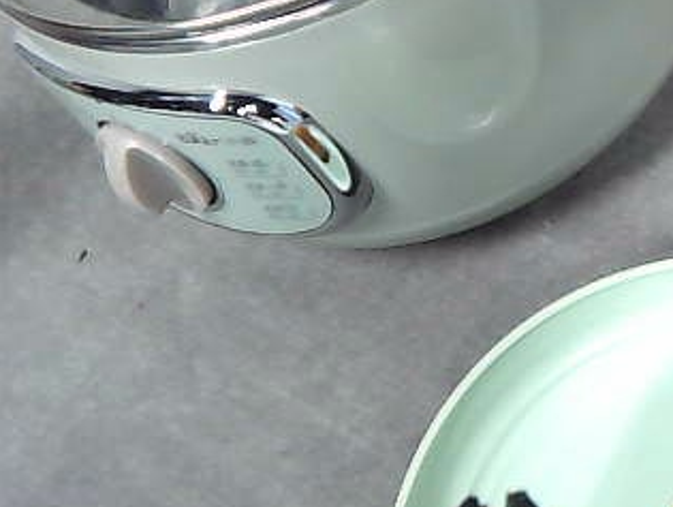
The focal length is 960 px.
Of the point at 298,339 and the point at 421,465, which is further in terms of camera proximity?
the point at 298,339

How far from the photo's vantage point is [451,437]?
30.3cm

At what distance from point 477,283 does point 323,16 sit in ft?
0.437

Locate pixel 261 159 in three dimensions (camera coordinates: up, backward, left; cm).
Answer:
(2.7, -28.8, 2.1)

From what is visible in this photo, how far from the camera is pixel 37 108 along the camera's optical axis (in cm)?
49.3

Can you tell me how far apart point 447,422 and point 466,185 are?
7.6cm

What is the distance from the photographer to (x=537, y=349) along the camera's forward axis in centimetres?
30.4

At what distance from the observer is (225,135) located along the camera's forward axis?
28.4 cm

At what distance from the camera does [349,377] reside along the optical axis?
35.4cm

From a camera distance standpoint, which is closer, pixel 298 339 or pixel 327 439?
pixel 327 439

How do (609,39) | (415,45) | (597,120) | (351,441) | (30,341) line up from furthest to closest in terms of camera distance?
(30,341) → (351,441) → (597,120) → (609,39) → (415,45)

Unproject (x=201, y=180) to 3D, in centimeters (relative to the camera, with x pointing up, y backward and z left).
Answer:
(2.2, -31.1, 4.1)

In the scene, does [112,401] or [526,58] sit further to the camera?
[112,401]

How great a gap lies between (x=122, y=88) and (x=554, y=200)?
0.504ft

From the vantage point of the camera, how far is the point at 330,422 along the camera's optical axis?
350 mm

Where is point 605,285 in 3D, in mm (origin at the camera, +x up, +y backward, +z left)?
(-10, -297, -84)

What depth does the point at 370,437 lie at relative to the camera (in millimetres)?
340

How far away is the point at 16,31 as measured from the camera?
0.315 meters

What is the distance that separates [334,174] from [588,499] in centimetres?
12.8

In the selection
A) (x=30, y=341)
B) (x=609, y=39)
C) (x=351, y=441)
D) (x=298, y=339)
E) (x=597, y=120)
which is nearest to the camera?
(x=609, y=39)

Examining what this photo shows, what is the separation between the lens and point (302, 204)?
0.303 meters

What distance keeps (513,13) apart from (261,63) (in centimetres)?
6.8

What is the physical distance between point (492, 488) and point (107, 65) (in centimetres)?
17.0
